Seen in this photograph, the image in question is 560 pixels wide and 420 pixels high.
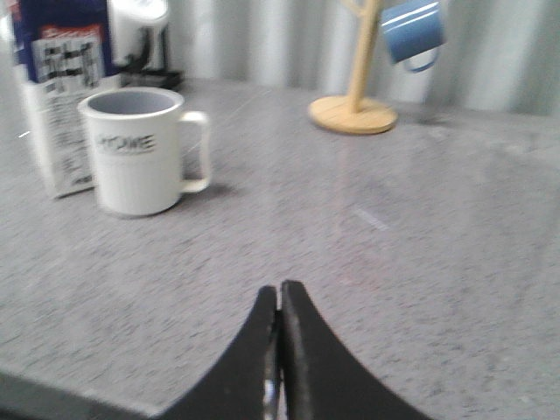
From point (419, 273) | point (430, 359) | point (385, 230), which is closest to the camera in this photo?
point (430, 359)

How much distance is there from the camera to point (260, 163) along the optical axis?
49.5 cm

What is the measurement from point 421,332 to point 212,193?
0.240 metres

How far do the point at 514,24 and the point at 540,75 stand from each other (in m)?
0.091

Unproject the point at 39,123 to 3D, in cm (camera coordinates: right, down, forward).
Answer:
(-21.1, -6.7, 37.5)

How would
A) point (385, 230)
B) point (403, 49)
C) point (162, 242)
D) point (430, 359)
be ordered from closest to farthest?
point (430, 359) < point (162, 242) < point (385, 230) < point (403, 49)

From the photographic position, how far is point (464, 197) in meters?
0.436

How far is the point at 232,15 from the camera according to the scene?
2.456 ft

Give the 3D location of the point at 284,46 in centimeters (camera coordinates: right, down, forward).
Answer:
(0.2, -27.4, 76.5)

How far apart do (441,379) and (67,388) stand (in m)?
0.210

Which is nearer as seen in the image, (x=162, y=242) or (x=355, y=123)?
(x=162, y=242)

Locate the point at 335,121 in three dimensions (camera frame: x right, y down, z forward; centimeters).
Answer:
(7.0, -10.7, 57.7)

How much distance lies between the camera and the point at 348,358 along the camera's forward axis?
7.7 centimetres

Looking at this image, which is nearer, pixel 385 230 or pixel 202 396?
pixel 202 396

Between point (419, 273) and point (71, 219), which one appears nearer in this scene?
point (419, 273)

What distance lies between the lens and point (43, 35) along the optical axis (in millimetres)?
352

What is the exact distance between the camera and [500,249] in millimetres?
360

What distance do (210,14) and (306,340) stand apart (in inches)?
29.43

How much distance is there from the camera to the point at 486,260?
0.347 metres

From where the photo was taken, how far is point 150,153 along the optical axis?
354mm

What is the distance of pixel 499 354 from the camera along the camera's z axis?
0.872ft

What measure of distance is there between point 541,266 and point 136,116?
0.339m

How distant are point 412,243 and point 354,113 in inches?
11.30
